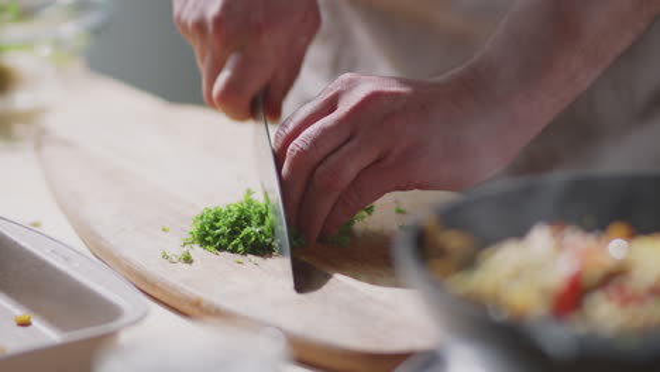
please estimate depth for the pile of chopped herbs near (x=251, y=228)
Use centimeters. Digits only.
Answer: 82.0
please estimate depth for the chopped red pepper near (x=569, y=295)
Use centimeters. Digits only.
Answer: 57.9
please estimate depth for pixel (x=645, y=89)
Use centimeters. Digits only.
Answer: 98.9
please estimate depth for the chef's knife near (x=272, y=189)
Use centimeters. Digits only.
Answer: 81.5
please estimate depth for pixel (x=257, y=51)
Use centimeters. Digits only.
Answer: 92.4
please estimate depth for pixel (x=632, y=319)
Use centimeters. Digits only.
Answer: 56.2
